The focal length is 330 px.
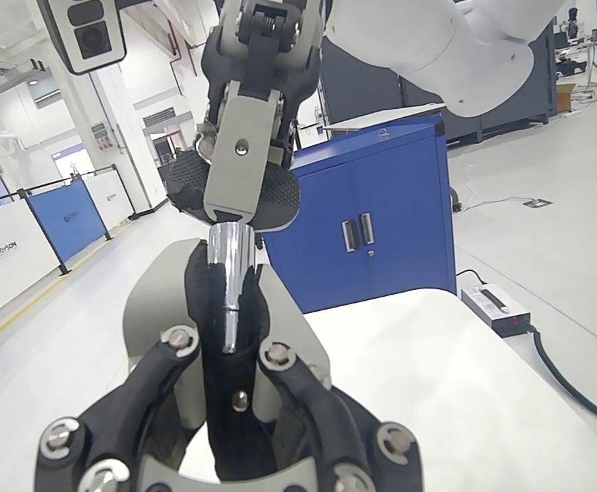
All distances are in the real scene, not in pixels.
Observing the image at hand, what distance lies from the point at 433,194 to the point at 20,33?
669.9cm

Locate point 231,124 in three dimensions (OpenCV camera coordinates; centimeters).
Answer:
(-2.6, -4.7, 12.8)

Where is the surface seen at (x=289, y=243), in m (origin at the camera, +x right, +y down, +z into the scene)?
(-0.031, -0.006, 1.136)

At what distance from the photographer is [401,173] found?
111.3 cm

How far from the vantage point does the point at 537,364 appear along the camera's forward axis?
1192 millimetres

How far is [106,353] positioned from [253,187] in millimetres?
2078

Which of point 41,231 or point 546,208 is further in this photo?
point 41,231

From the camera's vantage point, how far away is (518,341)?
130.0cm

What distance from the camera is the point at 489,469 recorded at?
0.316 metres

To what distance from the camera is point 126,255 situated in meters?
3.686

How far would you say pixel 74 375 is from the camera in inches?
62.42

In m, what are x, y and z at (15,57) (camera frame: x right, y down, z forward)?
(-4.341, -3.020, 4.339)

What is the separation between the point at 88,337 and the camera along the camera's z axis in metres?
1.970

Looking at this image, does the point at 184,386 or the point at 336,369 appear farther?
the point at 336,369

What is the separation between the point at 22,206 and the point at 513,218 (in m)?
4.539

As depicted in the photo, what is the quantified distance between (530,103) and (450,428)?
4783mm

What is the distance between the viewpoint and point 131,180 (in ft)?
18.354

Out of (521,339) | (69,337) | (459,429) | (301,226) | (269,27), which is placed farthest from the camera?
(69,337)

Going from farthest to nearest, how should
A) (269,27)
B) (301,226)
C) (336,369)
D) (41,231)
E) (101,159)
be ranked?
(101,159) > (41,231) > (301,226) > (336,369) > (269,27)

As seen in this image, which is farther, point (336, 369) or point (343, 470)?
point (336, 369)

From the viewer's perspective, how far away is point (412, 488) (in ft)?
0.226

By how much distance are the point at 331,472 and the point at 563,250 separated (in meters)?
2.136

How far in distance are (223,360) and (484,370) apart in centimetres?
42.6
